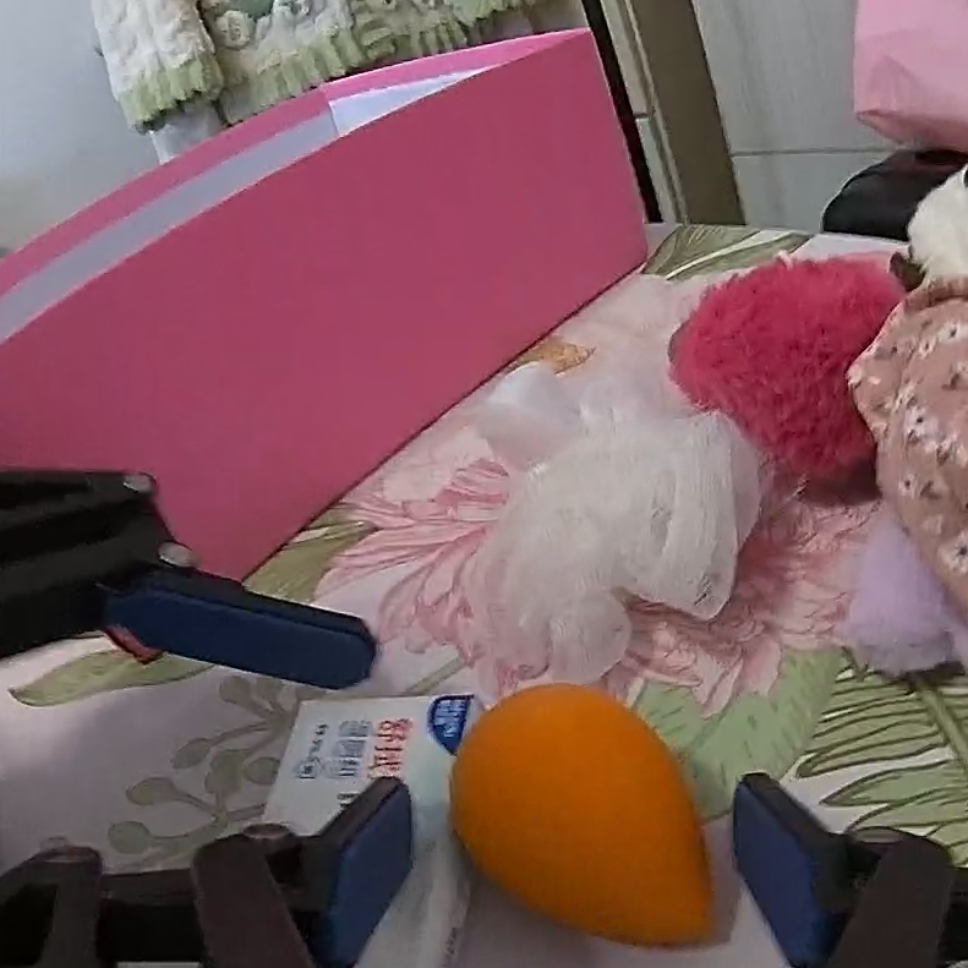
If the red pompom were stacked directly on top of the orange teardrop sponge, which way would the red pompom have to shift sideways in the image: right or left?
left
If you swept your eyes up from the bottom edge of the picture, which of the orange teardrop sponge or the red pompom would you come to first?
the orange teardrop sponge
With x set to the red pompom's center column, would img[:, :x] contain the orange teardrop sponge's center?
yes
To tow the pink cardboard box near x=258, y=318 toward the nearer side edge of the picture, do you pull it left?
yes
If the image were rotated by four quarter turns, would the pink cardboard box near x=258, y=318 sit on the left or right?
left
